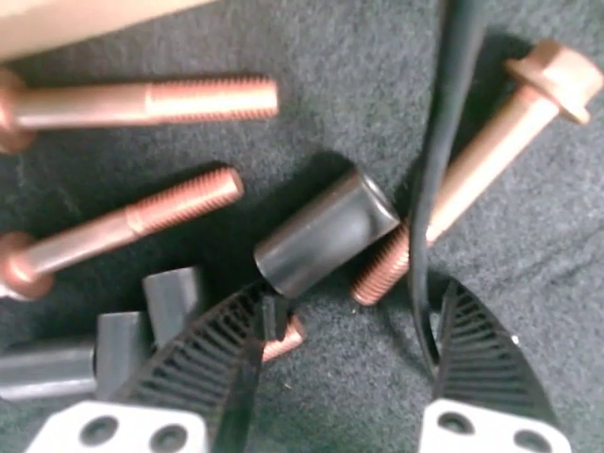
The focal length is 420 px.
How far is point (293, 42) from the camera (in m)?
0.106
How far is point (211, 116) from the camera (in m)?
0.110
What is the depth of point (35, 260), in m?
0.121
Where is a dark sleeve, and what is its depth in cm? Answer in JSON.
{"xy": [327, 231], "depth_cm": 11.3}
